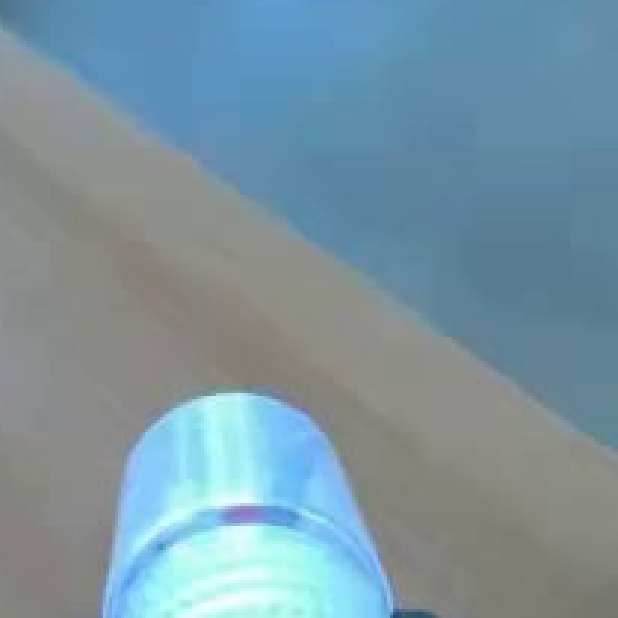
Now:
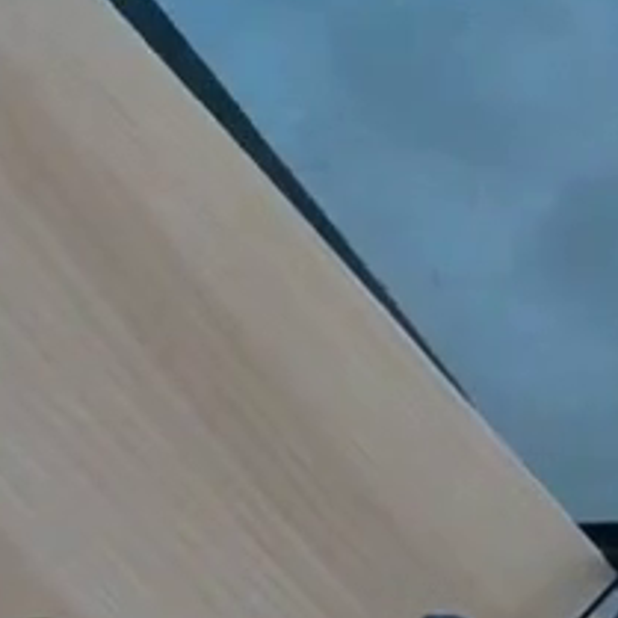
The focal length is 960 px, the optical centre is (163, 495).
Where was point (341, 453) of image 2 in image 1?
[428, 456]
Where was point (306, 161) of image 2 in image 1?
hidden
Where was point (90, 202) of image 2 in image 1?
[193, 299]
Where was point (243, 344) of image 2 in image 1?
[330, 382]
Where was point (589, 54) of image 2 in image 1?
out of view
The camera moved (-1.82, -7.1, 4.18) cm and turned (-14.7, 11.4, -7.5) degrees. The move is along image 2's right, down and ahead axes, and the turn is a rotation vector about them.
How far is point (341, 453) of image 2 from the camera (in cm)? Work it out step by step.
In image 1: (428, 456)
Lens distortion: small
With the camera's turn undone = (428, 456) rotated by (14.7, -11.4, 7.5) degrees = (256, 230)
Shift in y = 230 - 453 = -223 px
Pixels from centre = 230 - 495 = -265 px
Depth = (focal length × move down - pixels from centre × move ahead) / shift = (960 × (-7.1) - (-265) × 4.18) / (-223) = (-6816 - (-1107.7)) / (-223) = -5708.3 / (-223) = 25.6 cm
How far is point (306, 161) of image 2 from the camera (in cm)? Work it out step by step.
In image 1: hidden, so can't triangulate
Depth by eye ≈ 129.8 cm
